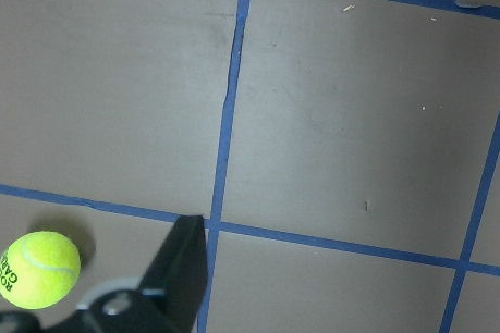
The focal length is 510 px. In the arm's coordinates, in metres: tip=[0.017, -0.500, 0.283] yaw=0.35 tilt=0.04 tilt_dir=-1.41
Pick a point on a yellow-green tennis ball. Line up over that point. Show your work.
Yellow-green tennis ball: at (37, 270)
Where the gripper would land: (344, 63)
Gap right in the image ~ -0.266 m
Gap up in the image ~ -0.167 m
Image right, in the arm's axes = (cos(yaw), sin(yaw)) = (cos(0.35), sin(0.35)) = (0.939, 0.343)
Image up, in the arm's axes = (-sin(yaw), cos(yaw)) = (-0.343, 0.939)
Move = gap right * image right + gap up * image up = -0.266 * (0.939, 0.343) + (-0.167) * (-0.343, 0.939) = (-0.192, -0.248) m
New position = tip + move = (0.017, -0.500) + (-0.192, -0.248) = (-0.175, -0.748) m
Distance to move = sqrt((-0.192)**2 + (-0.248)**2) = 0.314 m
Already lined up (within 0.02 m)? 0.314 >= 0.02, so no
